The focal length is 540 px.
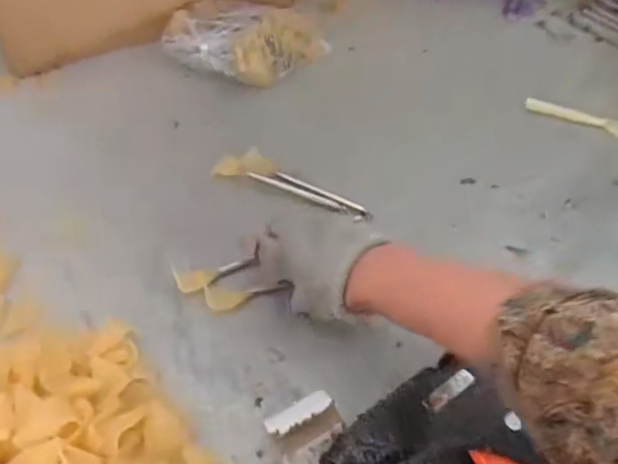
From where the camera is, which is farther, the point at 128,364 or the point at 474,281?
the point at 128,364

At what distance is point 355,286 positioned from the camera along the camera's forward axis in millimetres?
388

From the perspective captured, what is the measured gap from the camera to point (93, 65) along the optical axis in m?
0.83

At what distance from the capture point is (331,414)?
0.37 metres

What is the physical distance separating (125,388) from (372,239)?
0.23m

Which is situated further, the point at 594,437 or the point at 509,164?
the point at 509,164

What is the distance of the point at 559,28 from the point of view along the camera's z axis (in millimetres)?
823

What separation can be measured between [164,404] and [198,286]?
0.11 m

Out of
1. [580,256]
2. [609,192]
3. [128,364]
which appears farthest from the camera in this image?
[609,192]

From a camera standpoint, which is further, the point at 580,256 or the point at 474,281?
the point at 580,256

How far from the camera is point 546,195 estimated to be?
0.58 meters

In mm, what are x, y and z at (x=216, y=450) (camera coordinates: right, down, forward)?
(-70, 163, 401)

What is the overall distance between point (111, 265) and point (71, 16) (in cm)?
45.4

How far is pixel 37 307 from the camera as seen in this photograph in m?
0.50

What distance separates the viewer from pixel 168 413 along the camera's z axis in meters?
0.42

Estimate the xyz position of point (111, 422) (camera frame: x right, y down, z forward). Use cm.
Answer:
(-14.6, 14.0, 39.2)

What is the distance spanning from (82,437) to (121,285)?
173 mm

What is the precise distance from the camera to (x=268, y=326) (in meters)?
0.48

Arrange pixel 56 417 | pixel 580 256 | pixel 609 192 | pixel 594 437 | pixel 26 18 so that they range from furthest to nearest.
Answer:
1. pixel 26 18
2. pixel 609 192
3. pixel 580 256
4. pixel 56 417
5. pixel 594 437

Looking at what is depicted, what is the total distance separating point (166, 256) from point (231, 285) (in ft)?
0.33

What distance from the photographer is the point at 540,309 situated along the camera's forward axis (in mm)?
297

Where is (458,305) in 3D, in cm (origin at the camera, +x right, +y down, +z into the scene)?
(9.4, 4.6, 35.0)

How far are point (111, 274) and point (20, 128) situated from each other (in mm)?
330
